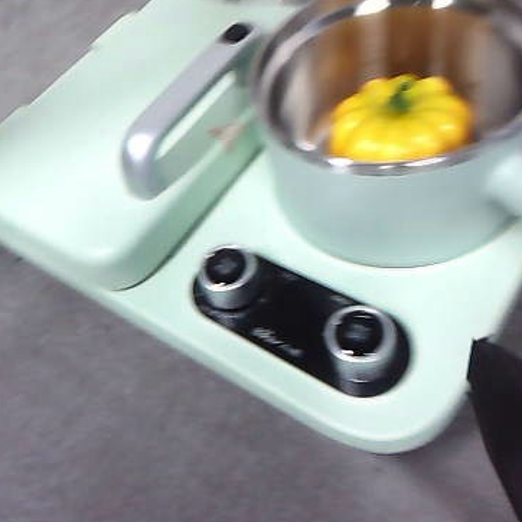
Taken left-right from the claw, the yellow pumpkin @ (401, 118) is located 9.8 cm right.
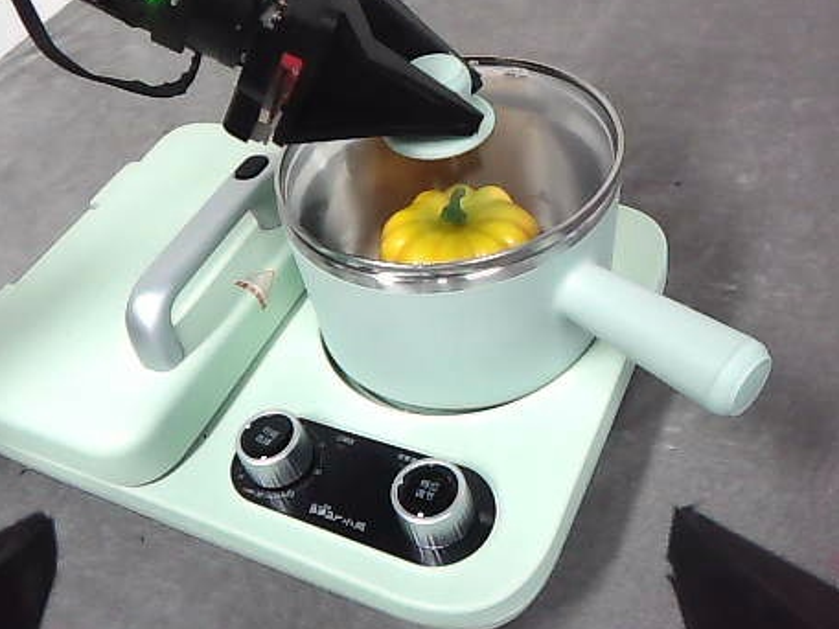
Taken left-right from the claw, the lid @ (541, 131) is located 8.4 cm right.
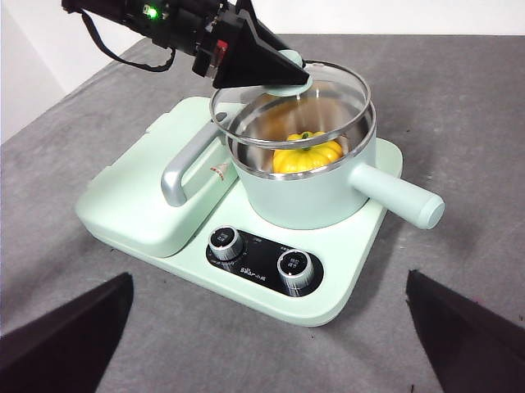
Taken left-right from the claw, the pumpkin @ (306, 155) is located 4.0 cm right.
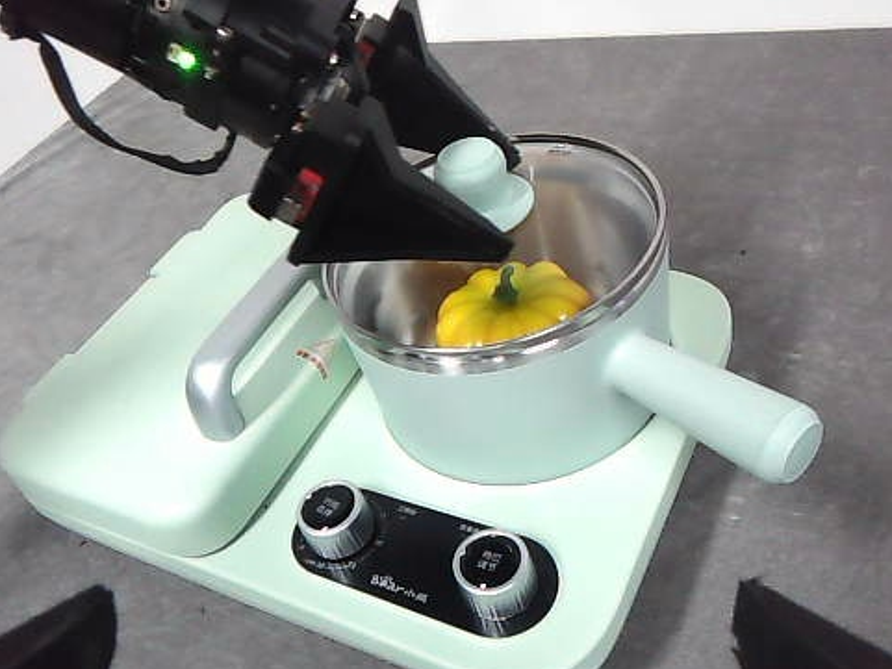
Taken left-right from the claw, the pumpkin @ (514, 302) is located 4.4 cm right.
